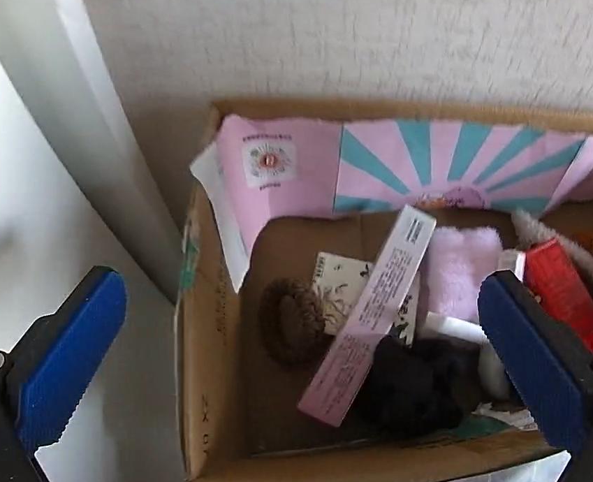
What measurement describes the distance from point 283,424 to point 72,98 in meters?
0.192

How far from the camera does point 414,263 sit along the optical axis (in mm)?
233

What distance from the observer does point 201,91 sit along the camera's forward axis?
0.207 meters

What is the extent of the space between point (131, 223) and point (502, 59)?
230 millimetres

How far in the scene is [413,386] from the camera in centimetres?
19.3

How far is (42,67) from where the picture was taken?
141 mm

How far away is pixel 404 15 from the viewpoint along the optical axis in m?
0.167

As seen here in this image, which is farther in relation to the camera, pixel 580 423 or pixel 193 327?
pixel 193 327

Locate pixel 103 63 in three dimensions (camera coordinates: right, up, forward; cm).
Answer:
(-8.5, 7.3, 16.1)

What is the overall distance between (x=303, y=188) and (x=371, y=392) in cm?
11.9

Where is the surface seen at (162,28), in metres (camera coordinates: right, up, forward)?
(-0.062, 0.094, 0.171)

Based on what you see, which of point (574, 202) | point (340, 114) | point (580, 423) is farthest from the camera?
point (574, 202)

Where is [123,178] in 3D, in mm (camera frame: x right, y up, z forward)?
(-91, 30, 211)

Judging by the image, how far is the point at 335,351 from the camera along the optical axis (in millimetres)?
214

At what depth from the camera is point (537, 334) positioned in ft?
0.270

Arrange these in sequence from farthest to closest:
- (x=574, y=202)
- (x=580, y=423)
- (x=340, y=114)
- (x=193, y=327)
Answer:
(x=574, y=202) > (x=340, y=114) > (x=193, y=327) > (x=580, y=423)

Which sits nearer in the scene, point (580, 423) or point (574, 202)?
point (580, 423)

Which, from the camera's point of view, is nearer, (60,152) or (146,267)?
(60,152)

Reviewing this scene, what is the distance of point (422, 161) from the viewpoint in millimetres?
228

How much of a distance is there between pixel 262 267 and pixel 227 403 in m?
0.092

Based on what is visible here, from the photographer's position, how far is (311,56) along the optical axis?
189 mm

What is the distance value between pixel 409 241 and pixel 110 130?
0.168m

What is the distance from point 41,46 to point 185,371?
0.134 metres
